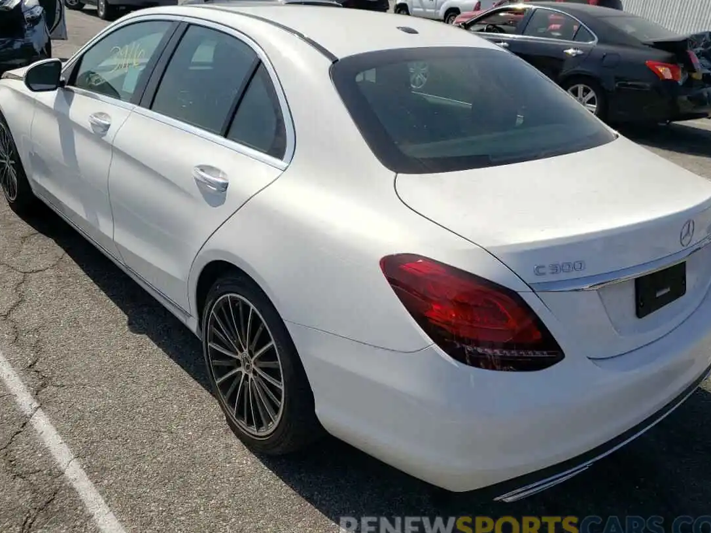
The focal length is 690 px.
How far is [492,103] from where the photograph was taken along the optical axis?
2.97 metres

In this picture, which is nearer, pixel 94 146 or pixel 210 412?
pixel 210 412

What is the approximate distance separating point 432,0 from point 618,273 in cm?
2624

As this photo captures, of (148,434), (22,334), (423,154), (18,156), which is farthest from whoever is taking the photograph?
(18,156)

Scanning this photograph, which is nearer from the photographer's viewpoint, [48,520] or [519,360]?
[519,360]

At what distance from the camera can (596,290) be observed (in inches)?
82.5

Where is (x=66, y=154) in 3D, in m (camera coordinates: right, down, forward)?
(-1.68, -0.65, 3.99)

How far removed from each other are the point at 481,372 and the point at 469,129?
3.76 ft

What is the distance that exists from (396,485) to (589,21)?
8.12 m

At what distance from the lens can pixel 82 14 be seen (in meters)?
20.9

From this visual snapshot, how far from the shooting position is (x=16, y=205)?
5062 millimetres

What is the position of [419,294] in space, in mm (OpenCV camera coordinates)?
(189, 83, 2045)

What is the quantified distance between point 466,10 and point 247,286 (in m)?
24.1

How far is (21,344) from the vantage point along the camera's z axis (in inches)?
141

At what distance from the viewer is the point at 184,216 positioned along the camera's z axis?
9.68 ft

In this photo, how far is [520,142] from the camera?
275 cm

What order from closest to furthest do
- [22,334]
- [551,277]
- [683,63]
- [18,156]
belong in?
[551,277] < [22,334] < [18,156] < [683,63]

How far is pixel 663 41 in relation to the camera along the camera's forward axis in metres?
8.42

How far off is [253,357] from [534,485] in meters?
1.17

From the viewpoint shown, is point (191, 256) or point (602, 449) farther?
point (191, 256)

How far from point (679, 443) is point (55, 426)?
2710 millimetres

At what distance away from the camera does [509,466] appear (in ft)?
6.83

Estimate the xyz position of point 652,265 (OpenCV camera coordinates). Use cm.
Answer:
(96, 0, 223)
